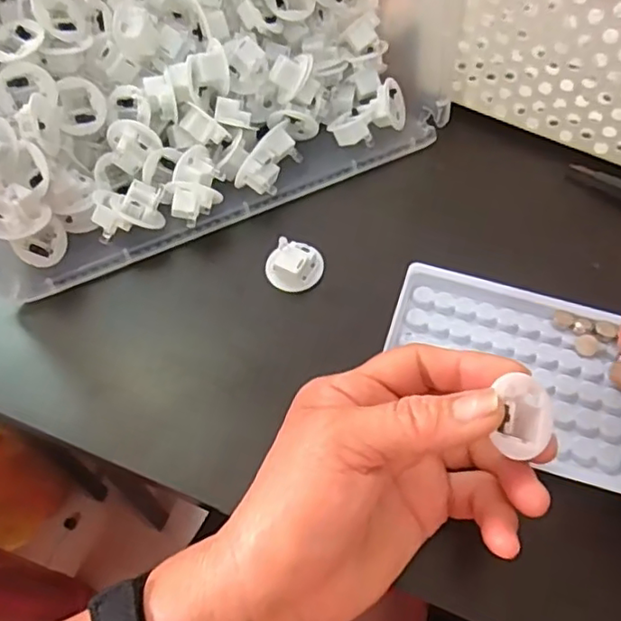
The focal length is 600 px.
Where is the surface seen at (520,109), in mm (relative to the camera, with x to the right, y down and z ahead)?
(138, -132, 396)

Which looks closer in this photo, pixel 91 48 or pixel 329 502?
pixel 329 502

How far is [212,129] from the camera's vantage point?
364mm

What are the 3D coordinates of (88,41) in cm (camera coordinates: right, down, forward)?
(-13.3, -16.2, 36.2)

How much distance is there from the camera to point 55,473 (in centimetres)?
91.2

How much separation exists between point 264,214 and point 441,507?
0.678 ft

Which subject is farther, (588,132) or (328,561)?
(588,132)

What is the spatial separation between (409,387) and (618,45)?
227mm

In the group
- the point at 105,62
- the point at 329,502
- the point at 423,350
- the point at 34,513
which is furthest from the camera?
the point at 34,513

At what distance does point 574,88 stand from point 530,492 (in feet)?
0.825

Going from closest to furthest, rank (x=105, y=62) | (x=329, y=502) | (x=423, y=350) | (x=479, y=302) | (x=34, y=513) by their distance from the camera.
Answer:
1. (x=329, y=502)
2. (x=423, y=350)
3. (x=479, y=302)
4. (x=105, y=62)
5. (x=34, y=513)

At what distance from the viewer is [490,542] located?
0.231 meters

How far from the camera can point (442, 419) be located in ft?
0.730

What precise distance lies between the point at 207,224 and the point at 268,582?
216 millimetres

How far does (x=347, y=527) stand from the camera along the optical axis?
0.223 meters

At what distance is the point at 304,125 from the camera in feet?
1.291

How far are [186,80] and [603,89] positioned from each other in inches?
9.62

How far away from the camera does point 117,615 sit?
0.759 feet

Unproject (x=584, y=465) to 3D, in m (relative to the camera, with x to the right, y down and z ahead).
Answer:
(0.130, 0.074, 0.287)

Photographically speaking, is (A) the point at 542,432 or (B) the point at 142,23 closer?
(A) the point at 542,432

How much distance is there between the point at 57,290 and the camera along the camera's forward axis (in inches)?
13.64

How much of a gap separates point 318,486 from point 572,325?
0.590 feet

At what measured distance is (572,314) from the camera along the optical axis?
1.060 feet
